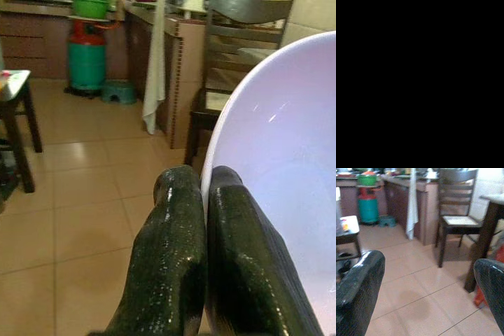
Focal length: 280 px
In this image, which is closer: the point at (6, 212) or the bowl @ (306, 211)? bowl @ (306, 211)
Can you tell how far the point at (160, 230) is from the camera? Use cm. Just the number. 6.3
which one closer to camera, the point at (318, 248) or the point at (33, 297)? point at (318, 248)
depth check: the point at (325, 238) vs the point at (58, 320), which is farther point at (58, 320)
